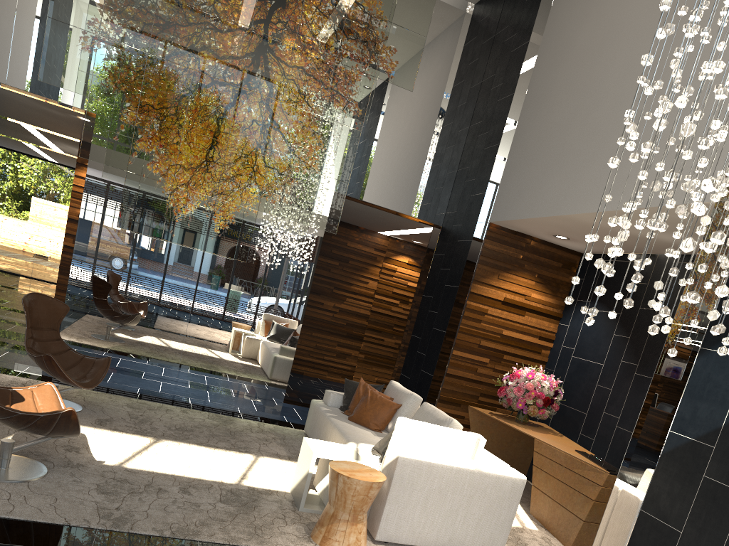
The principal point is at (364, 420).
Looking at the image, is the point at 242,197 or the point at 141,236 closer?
the point at 242,197

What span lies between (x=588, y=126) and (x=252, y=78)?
134 inches

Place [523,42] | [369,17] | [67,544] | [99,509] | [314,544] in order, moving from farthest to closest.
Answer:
[523,42]
[369,17]
[314,544]
[99,509]
[67,544]

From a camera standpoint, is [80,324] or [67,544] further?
[80,324]

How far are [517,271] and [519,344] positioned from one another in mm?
872

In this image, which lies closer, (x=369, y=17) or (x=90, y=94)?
(x=90, y=94)

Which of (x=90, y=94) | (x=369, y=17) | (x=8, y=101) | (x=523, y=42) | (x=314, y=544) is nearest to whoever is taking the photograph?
(x=314, y=544)

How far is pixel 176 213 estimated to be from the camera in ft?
21.2

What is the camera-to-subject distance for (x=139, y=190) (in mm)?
6316

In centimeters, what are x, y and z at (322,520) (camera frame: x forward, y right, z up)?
(404, -27, -66)

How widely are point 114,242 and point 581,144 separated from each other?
5.18 meters

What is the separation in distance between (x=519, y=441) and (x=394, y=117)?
4.34 metres

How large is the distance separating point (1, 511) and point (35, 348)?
7.92 ft

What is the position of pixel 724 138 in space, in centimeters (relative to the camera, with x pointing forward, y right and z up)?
(229, 134, 105)

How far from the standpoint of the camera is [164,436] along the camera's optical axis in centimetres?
542

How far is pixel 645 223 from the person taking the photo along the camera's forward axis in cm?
230

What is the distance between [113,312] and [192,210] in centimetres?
176

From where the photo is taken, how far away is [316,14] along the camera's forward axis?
6345mm

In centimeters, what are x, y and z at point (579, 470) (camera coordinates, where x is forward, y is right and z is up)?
(547, 191, -45)

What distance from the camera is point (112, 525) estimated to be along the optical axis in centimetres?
351

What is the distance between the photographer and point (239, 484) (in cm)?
472

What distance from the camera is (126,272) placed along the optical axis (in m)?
7.32

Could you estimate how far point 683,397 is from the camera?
13.0ft
